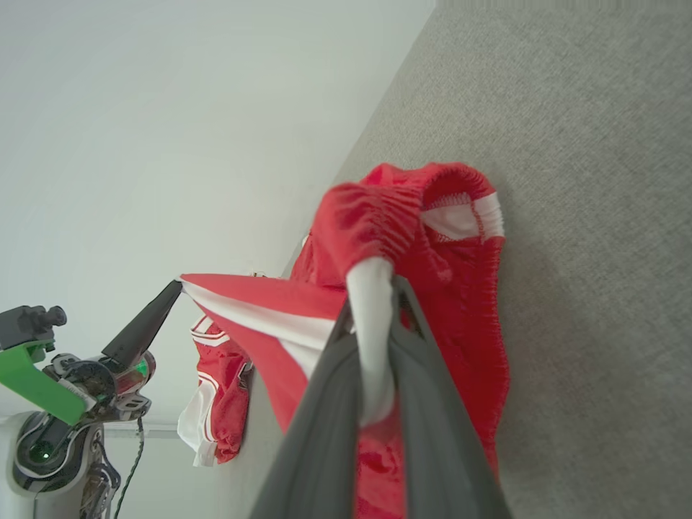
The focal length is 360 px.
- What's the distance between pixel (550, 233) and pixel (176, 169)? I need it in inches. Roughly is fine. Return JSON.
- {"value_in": 22}
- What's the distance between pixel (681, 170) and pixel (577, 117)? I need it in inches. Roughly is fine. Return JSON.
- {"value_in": 2}
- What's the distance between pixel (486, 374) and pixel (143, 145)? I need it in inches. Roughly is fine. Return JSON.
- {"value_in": 23}
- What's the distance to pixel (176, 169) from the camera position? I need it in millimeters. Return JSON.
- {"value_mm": 571}
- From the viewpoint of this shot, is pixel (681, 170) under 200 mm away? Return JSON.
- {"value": true}
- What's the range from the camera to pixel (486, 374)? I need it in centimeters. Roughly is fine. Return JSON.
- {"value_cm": 15}
